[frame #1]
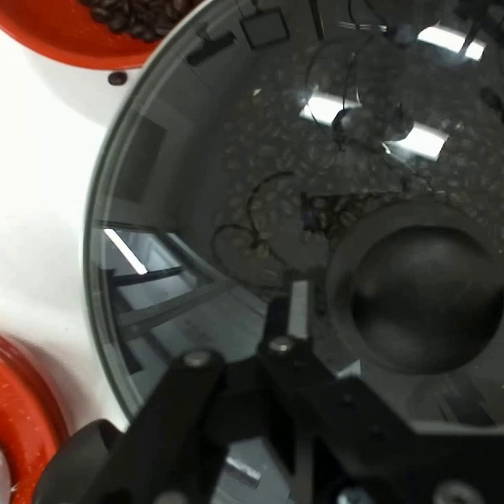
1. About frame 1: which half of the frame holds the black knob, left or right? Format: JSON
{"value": "right"}
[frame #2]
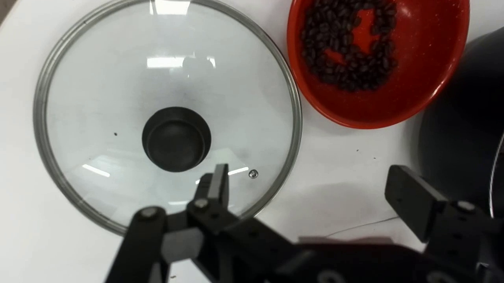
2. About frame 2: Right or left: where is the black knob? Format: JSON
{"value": "left"}
